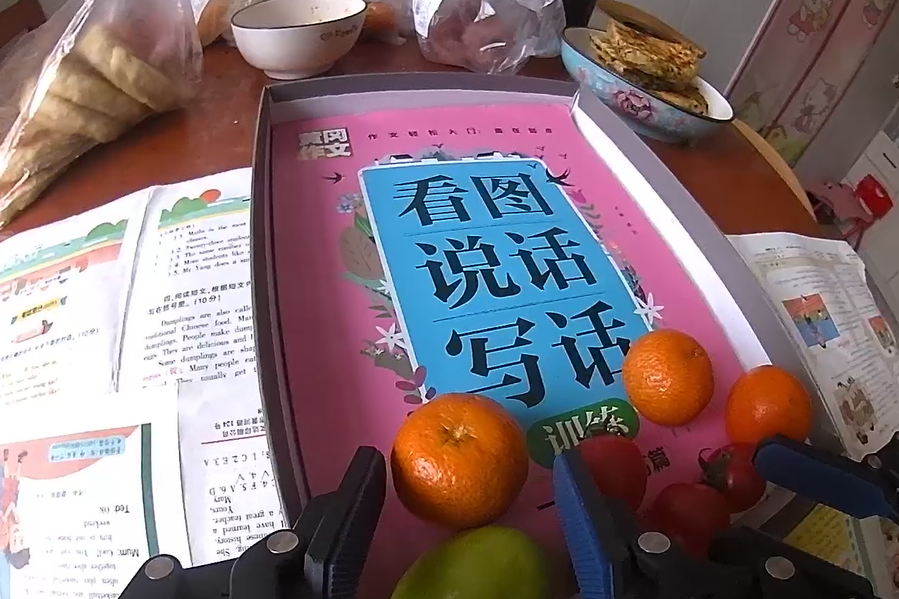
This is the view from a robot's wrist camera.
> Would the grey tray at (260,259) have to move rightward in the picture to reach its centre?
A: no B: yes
B
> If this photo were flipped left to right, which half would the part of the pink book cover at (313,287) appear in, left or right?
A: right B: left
A
